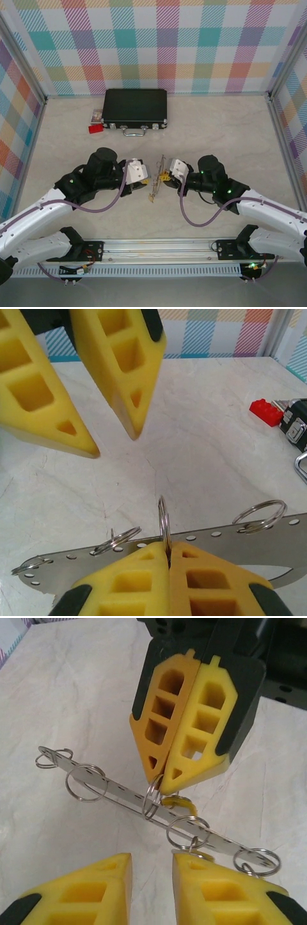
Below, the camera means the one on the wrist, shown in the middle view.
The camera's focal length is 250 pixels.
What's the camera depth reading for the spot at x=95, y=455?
I'd say 9.4 cm.
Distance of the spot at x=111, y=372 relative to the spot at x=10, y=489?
My estimate is 30.1 cm.
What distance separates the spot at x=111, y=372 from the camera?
The spot at x=111, y=372 sits about 9.0 cm away.
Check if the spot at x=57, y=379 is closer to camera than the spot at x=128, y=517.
Yes.
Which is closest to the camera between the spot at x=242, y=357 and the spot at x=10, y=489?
The spot at x=10, y=489 is in front.
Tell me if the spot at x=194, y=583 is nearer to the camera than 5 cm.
No.
